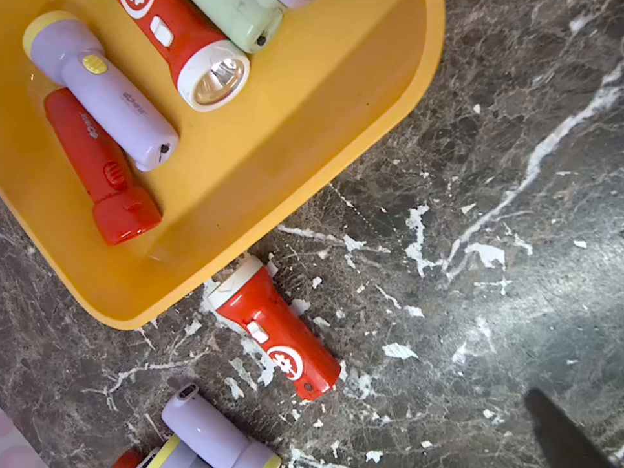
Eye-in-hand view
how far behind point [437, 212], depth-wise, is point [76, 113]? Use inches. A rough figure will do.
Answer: Roughly 4 inches.
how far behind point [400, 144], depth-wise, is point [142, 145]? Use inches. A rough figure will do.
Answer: Roughly 2 inches.
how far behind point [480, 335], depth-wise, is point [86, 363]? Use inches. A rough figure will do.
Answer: Roughly 8 inches.
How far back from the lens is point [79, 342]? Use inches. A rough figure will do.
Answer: Roughly 20 inches.
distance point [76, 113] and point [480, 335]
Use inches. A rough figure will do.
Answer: Roughly 14 inches.
